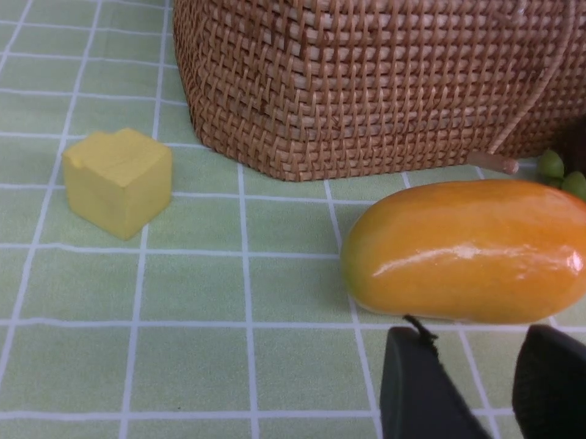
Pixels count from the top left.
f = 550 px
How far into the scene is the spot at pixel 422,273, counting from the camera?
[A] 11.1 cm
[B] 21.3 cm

B

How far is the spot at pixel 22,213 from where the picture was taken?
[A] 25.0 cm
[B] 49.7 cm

A

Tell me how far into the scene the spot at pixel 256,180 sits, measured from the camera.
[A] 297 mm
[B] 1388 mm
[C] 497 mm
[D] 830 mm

A

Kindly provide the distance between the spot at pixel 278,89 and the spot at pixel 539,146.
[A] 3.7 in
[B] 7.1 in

B

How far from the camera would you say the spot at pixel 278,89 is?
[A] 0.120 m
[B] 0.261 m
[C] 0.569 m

B

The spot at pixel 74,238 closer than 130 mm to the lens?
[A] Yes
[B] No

B

